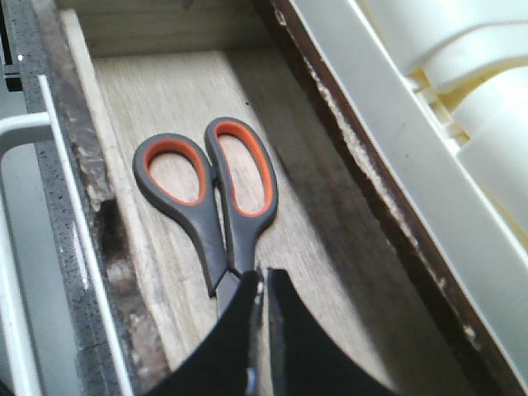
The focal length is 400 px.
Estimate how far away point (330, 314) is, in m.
0.21
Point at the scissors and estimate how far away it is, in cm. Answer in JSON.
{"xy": [224, 263], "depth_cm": 20.3}
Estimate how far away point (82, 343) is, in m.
0.28
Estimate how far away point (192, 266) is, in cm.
20.5
